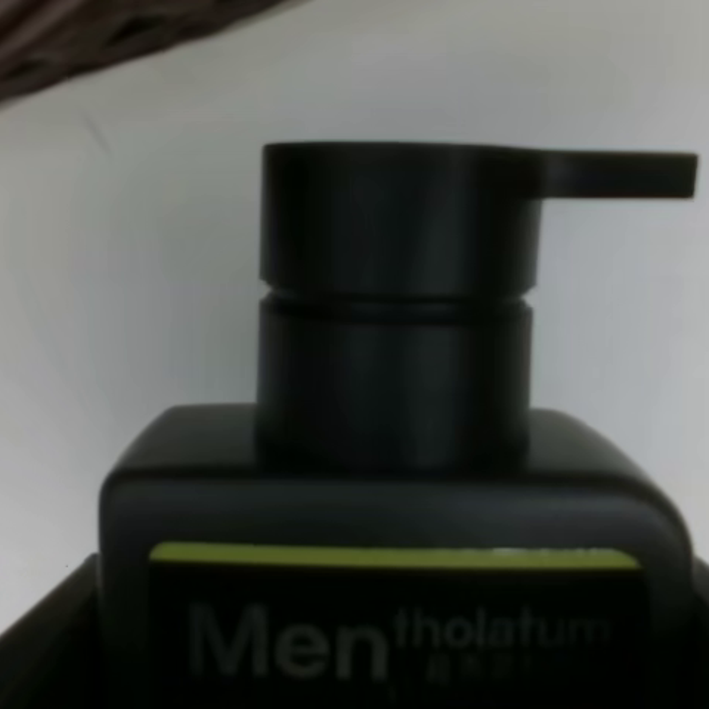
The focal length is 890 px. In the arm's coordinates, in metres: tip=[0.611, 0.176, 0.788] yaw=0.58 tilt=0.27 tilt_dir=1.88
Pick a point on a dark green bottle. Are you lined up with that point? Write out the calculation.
Dark green bottle: at (386, 535)
Where the gripper would land: (383, 579)
Gap right in the picture: about -0.003 m
Gap up in the picture: about 0.017 m
Picture right, in the arm's axes = (cos(yaw), sin(yaw)) = (cos(0.58), sin(0.58)) = (0.836, 0.548)
Picture up, in the arm's axes = (-sin(yaw), cos(yaw)) = (-0.548, 0.836)
Move = gap right * picture right + gap up * picture up = -0.003 * (0.836, 0.548) + 0.017 * (-0.548, 0.836) = (-0.012, 0.013) m
Target = tip + move = (0.611, 0.176) + (-0.012, 0.013) = (0.599, 0.189) m
Distance to move = sqrt((-0.012)^2 + 0.013^2) = 0.018 m
Lined up (within 0.02 m)? 0.018 < 0.02, so yes
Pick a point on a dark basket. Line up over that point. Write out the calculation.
Dark basket: at (12, 58)
Where the gripper would land: (383, 579)
Gap right in the picture: about -0.058 m
Gap up in the picture: about 0.076 m
Picture right, in the arm's axes = (cos(yaw), sin(yaw)) = (cos(0.58), sin(0.58)) = (0.836, 0.548)
Picture up, in the arm's axes = (-sin(yaw), cos(yaw)) = (-0.548, 0.836)
Move = gap right * picture right + gap up * picture up = -0.058 * (0.836, 0.548) + 0.076 * (-0.548, 0.836) = (-0.090, 0.032) m
Target = tip + move = (0.611, 0.176) + (-0.090, 0.032) = (0.521, 0.208) m
Distance to move = sqrt((-0.090)^2 + 0.032^2) = 0.096 m
Lined up already (within 0.02 m)? 0.096 >= 0.02, so no
